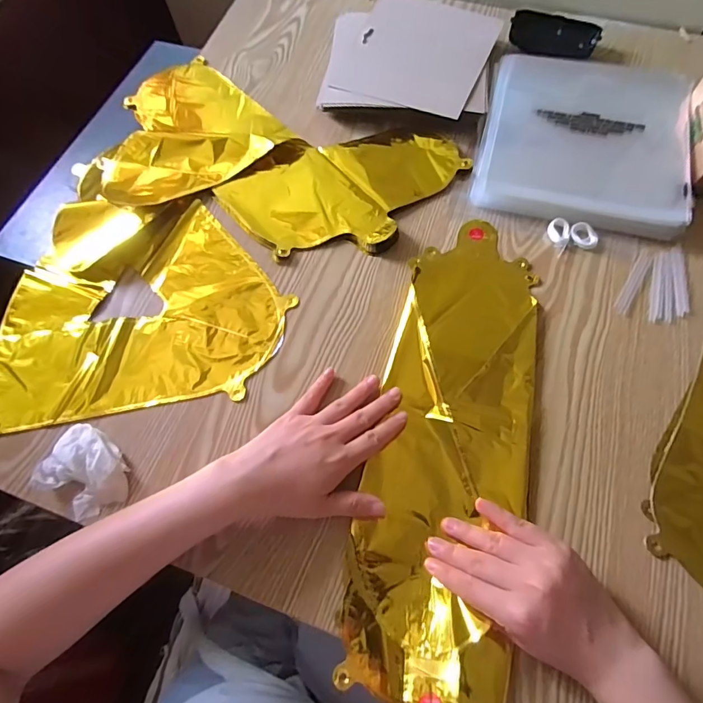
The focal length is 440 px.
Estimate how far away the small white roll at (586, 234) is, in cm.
45.2
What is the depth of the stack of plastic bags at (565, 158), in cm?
49.3
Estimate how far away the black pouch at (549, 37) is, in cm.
56.9
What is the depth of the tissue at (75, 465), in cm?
37.2
